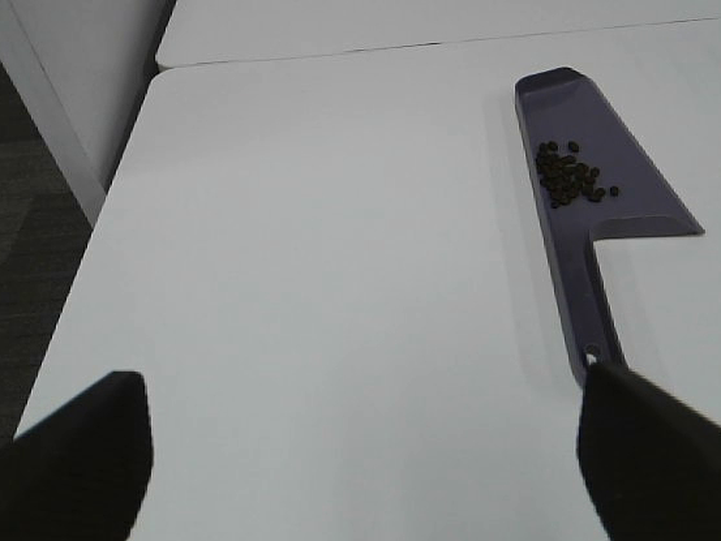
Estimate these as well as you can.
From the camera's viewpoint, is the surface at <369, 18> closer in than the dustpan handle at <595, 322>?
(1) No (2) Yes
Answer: 1
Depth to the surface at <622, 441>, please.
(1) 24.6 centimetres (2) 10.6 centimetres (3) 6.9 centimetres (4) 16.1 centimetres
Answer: 2
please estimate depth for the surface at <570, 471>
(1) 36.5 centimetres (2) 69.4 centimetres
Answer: 1
